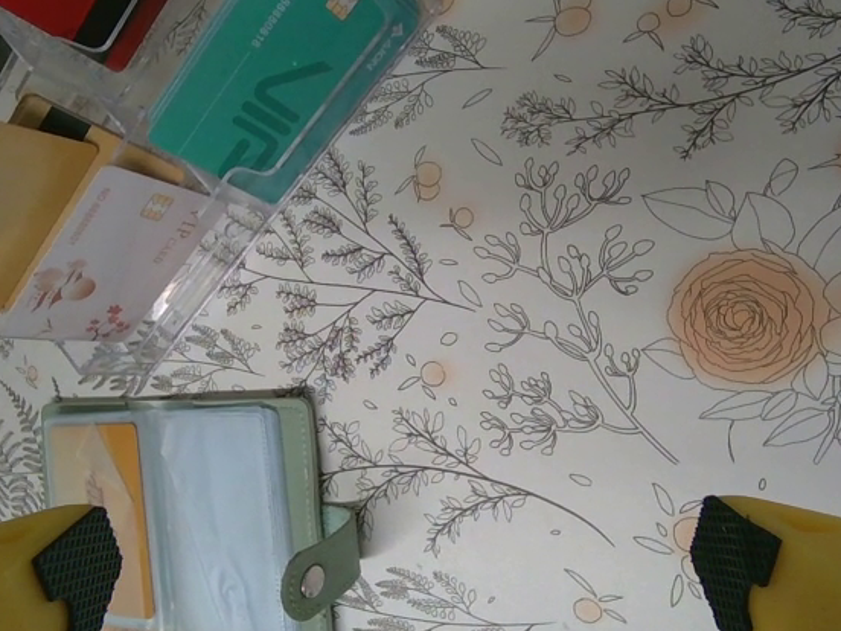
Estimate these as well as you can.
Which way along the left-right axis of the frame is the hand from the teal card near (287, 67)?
right
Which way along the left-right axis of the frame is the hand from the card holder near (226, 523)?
right
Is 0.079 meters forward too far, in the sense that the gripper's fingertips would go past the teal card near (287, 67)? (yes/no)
no
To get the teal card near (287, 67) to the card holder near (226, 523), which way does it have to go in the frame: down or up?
down
